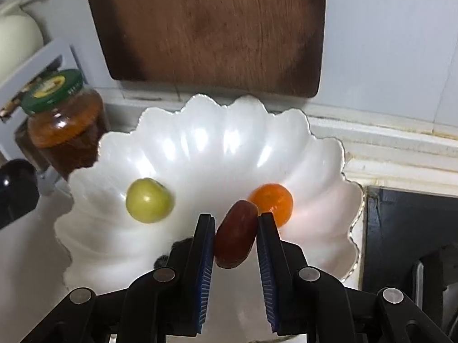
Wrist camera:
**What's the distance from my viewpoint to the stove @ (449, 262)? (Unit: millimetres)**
About 164 mm

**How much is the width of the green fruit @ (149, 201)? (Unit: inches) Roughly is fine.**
About 2 in

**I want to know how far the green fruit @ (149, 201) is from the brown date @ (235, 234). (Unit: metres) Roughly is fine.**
About 0.16 m

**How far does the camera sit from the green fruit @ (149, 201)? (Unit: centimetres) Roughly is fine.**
About 25 cm

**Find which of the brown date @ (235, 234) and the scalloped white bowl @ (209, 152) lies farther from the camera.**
The scalloped white bowl

